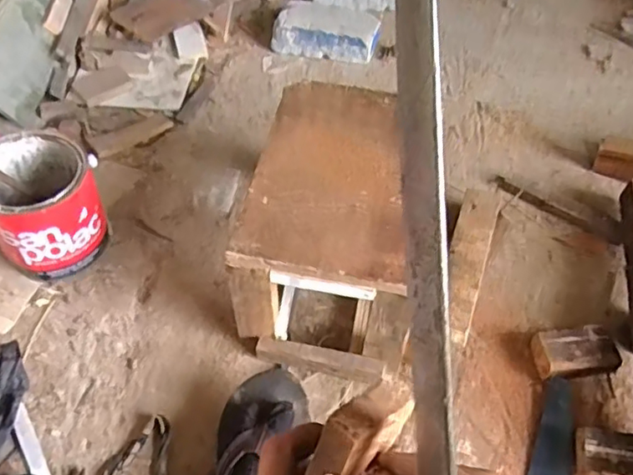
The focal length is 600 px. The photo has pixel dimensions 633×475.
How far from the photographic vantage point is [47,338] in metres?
0.834

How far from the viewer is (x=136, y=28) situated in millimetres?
1223

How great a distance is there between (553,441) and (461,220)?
1.076 feet

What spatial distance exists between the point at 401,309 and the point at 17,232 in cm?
51.2

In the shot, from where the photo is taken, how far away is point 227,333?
858 millimetres

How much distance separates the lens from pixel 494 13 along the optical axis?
1.407 metres

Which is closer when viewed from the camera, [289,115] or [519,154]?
[289,115]

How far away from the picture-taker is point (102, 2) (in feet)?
4.210

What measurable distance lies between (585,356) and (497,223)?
9.04 inches

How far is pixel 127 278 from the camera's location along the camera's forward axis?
0.905 m

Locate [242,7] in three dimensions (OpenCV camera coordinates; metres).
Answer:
(-0.164, -0.510, 1.325)

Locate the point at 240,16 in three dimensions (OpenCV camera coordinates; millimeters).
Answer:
(-167, -486, 1317)

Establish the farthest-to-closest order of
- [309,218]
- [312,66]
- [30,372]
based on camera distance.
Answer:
[312,66] → [30,372] → [309,218]

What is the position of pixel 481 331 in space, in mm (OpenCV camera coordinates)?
(240, 137, 866)

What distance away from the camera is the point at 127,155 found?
1.061 metres

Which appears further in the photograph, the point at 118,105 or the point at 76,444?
the point at 118,105

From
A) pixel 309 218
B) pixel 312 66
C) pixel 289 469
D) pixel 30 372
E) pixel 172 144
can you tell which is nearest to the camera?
pixel 289 469

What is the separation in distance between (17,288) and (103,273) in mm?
118

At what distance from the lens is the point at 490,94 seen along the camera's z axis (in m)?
1.227

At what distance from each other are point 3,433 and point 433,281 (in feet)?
2.322

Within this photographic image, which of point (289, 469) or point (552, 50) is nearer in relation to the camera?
point (289, 469)

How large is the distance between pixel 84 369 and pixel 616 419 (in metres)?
0.716

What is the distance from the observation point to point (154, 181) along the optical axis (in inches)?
40.46
